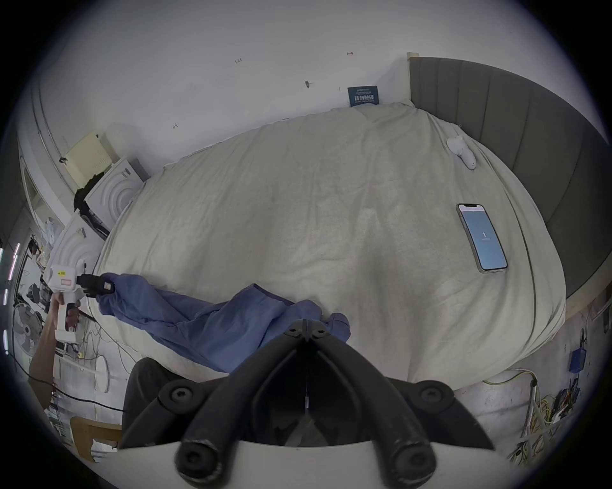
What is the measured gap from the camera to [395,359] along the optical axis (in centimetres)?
17.7

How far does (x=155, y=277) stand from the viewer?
363 millimetres

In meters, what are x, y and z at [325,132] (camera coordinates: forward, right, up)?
(0.571, 0.069, 0.406)

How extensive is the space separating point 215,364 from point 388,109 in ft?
3.55

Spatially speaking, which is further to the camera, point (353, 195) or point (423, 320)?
point (353, 195)

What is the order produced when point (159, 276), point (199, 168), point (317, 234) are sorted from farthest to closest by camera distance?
1. point (199, 168)
2. point (159, 276)
3. point (317, 234)

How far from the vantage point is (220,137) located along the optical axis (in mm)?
1023

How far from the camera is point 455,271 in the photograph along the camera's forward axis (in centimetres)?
21.0

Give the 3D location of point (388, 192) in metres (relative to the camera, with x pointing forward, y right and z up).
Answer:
(0.327, 0.164, 0.105)

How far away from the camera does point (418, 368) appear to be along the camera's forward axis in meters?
0.16

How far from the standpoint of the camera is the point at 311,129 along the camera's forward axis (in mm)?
621

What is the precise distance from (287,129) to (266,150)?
0.21 meters

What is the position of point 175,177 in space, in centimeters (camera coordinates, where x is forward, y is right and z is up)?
(77.2, -70.5, 36.6)

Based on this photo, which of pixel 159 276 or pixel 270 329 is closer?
pixel 270 329

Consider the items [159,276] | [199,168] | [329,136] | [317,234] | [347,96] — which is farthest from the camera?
[347,96]

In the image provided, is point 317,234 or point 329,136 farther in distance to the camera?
point 329,136

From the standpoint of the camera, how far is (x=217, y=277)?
12.41 inches

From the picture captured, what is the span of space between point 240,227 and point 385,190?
0.31 meters

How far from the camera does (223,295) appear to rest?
0.29 meters

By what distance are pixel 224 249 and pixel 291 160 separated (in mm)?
315

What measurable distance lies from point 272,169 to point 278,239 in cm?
25.9

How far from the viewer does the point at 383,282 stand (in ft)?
0.78

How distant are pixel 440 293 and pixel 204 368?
0.39m
